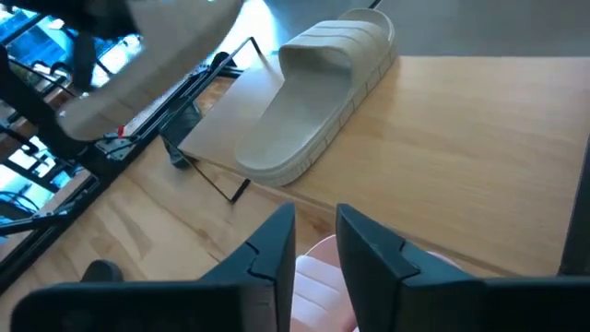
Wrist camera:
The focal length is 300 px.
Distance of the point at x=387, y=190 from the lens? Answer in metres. Around 0.243 metres.
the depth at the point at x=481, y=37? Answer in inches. It's 69.9 inches away.
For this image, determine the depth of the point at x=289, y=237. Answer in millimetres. The camera is 79 millimetres from the point at x=289, y=237.
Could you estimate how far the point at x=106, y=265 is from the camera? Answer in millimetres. Somewhere near 506 millimetres.
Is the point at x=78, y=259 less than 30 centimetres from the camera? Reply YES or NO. NO.
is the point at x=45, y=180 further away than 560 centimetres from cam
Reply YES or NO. NO.
